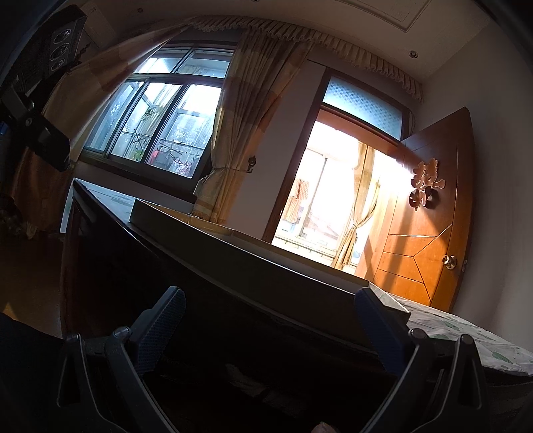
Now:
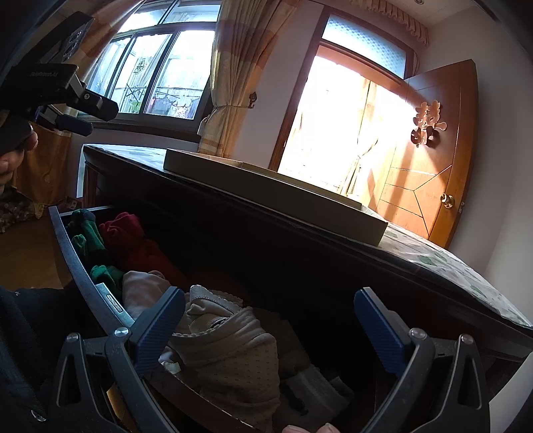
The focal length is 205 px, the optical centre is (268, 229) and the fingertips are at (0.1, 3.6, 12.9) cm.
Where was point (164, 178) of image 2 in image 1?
[127, 232]
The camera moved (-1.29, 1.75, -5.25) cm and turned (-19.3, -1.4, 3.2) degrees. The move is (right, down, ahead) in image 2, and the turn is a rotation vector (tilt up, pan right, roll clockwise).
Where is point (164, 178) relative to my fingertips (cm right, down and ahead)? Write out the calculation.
Match in image 1: (127, 232)
Lens distortion: too large to triangulate
Depth by eye ≈ 23.6 cm
Right of the camera ≈ -13.5 cm
Down from the camera ≈ -6.6 cm
From the fingertips = (right, down, depth) − fingertips = (-13.5, -6.6, 23.6) − (0.1, 3.6, 12.9) = (-13.6, -10.2, 10.7) cm
Between the fingers? no
